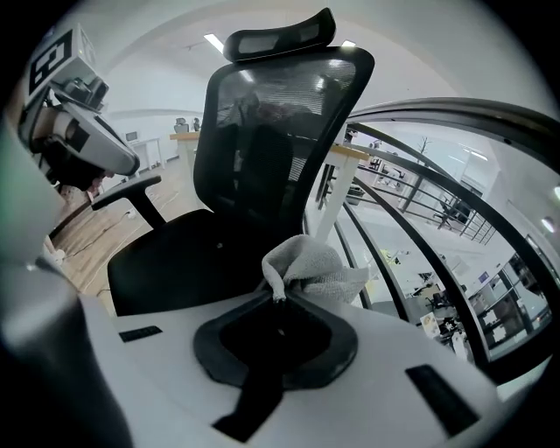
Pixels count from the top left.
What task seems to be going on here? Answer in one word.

Wiping

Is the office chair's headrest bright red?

No, the office chair's headrest is black.

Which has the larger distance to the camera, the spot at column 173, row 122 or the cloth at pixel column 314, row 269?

spot at column 173, row 122

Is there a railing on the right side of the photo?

Yes, a dark railing runs along the right side.

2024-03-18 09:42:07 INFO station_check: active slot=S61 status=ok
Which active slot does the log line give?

The log line gives the active slot as S61.

